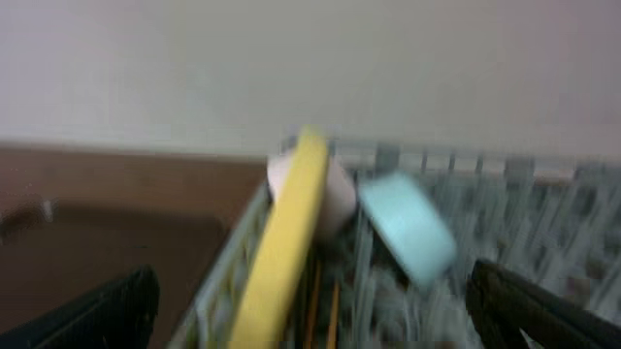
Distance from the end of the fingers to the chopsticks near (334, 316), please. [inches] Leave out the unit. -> 8.3
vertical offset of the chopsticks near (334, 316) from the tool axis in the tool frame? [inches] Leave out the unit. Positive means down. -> 6.5
